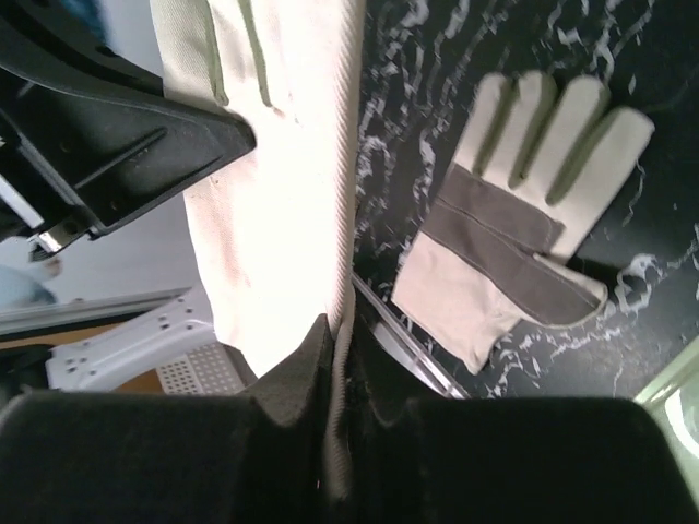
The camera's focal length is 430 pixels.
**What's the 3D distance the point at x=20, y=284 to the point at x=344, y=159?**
73.2 cm

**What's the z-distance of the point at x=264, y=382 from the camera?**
8.6 cm

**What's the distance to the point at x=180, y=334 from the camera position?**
45.7 cm

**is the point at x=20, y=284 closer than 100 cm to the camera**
Yes

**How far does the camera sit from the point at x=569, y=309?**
29.9 cm

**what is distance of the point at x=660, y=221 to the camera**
27.9 cm

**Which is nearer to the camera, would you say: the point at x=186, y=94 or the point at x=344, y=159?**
The point at x=344, y=159

